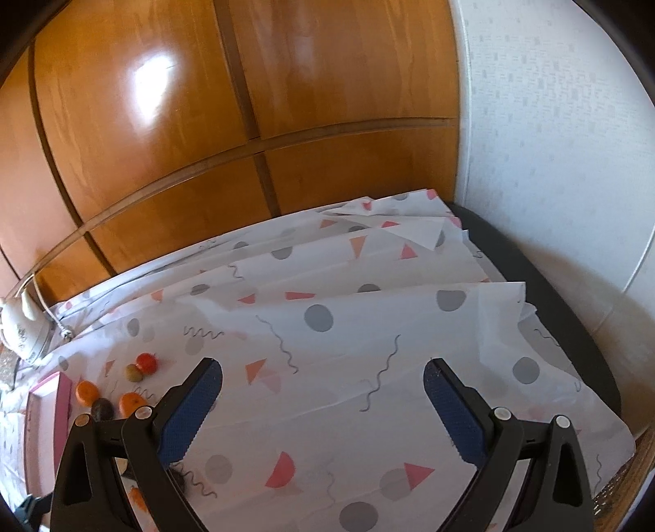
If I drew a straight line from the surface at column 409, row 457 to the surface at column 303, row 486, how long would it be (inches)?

3.7 in

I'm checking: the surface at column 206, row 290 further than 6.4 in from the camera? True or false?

True

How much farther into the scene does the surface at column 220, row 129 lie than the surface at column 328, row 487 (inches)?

5.6 in

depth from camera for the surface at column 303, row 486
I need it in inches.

6.5 in

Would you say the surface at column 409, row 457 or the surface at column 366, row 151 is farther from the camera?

The surface at column 366, row 151

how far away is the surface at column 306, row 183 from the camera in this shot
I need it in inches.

15.8 in

